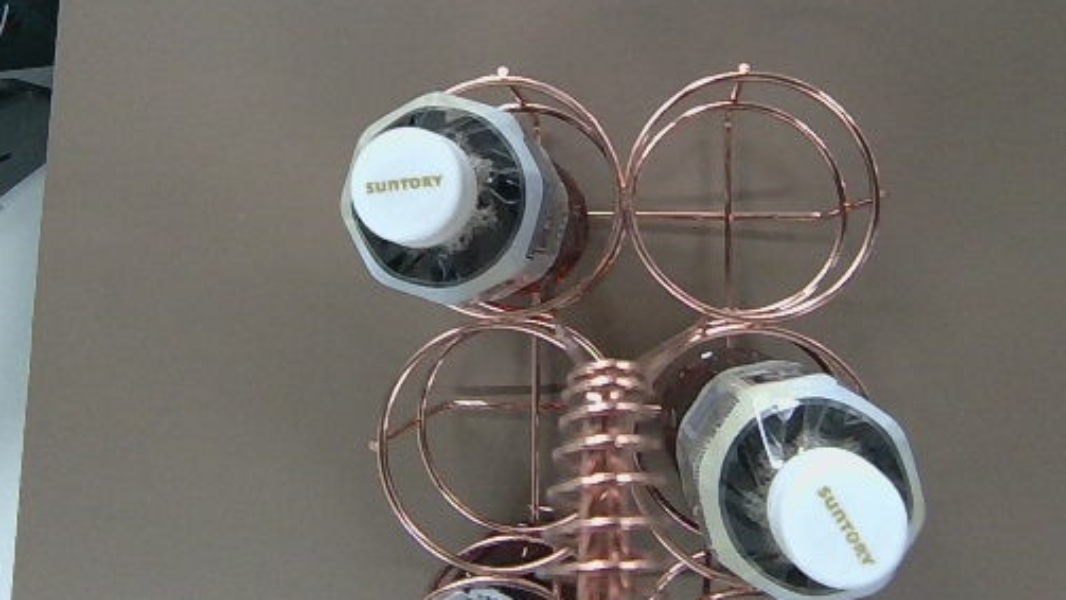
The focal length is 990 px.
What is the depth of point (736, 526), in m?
0.268
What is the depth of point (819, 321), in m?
0.450
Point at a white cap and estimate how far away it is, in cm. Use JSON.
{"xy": [412, 181], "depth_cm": 25.1}
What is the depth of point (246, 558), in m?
0.459
